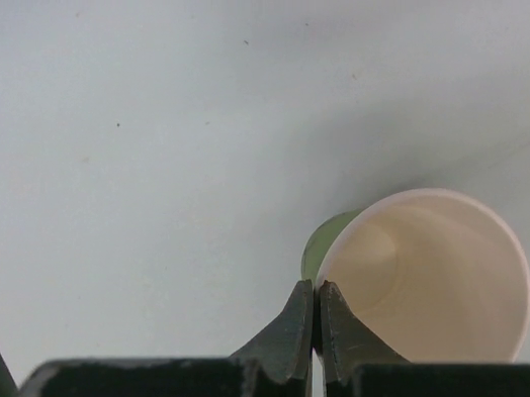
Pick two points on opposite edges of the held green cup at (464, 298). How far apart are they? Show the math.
True size ~ 8.1 cm
Edge pixels: (363, 212), (520, 346)
Size in pixels = sqrt((520 - 363)**2 + (346 - 212)**2) = 206 px
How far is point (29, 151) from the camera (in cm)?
23.8
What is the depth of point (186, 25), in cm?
24.1
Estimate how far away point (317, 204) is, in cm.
26.3
